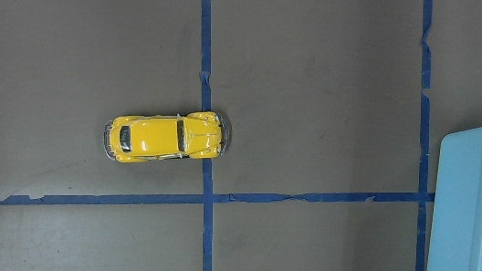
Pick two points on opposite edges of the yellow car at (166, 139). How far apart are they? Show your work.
True size ≈ 4.3 cm
Endpoints: (165, 115), (167, 158)
Size in the image = sqrt((167 - 165)^2 + (158 - 115)^2) = 43 px
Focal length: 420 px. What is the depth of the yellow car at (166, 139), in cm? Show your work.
Distance = focal length * true size / size in the image = 420 * 4.3 / 43 = 42.0 cm
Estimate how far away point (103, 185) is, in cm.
45.4
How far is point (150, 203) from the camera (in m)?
0.458
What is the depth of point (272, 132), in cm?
45.7
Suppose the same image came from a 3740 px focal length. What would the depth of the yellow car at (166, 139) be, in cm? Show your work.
Distance = focal length * true size / size in the image = 3740 * 4.3 / 43 = 374.0 cm
